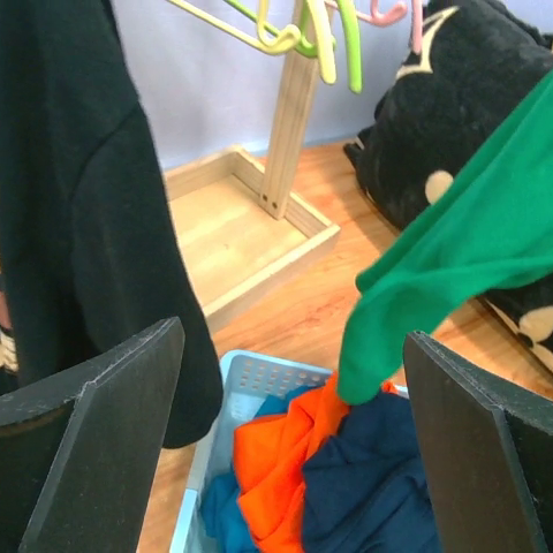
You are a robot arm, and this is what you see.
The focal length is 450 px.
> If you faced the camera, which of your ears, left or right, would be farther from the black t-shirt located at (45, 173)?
Left.
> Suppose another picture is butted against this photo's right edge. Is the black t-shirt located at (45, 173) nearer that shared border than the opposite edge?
No.
